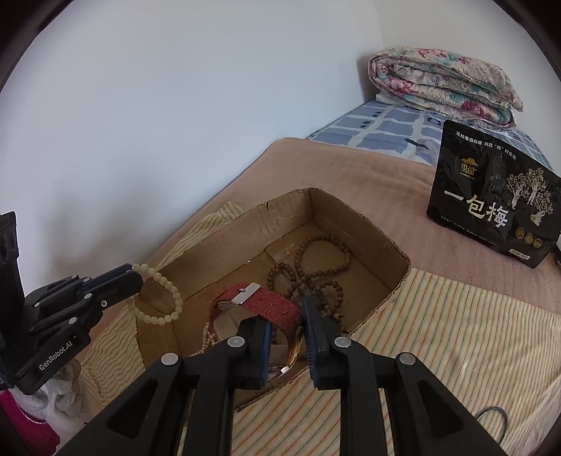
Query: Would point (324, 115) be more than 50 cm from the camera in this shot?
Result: Yes.
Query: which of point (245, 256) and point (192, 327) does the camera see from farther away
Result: Point (245, 256).
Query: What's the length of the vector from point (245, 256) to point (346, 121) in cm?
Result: Roughly 65.2 cm.
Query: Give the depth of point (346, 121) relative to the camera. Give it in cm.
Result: Roughly 65.6 cm.
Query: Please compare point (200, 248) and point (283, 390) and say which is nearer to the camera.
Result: Point (283, 390).
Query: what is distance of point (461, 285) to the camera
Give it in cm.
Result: Roughly 18.9 cm.
